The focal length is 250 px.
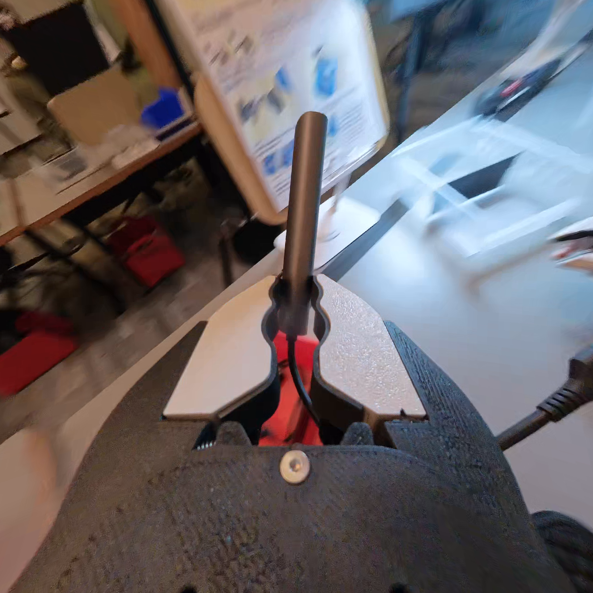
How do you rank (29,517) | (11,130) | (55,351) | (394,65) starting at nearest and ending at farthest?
1. (29,517)
2. (55,351)
3. (11,130)
4. (394,65)

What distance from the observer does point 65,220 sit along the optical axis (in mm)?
1292

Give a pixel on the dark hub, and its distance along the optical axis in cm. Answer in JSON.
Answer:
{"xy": [304, 205], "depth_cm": 12.3}

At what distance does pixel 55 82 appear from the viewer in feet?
3.230

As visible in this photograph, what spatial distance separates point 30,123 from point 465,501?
10.168 ft

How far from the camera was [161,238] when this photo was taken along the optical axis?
5.276 ft

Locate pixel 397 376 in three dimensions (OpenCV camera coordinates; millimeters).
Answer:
(30, 24, 73)

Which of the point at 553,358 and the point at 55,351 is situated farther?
the point at 55,351

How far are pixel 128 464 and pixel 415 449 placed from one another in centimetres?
6.3

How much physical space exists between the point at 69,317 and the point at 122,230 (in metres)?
0.736

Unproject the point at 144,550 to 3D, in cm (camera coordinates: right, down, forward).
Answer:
(-2.4, 4.0, 4.0)

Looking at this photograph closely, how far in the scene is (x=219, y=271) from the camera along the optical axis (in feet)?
5.492

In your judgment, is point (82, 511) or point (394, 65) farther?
point (394, 65)

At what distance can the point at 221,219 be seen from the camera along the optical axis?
6.558 feet

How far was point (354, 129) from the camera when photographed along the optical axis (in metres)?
0.480

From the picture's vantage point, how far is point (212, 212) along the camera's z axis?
2.087m

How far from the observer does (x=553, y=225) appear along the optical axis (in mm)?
501
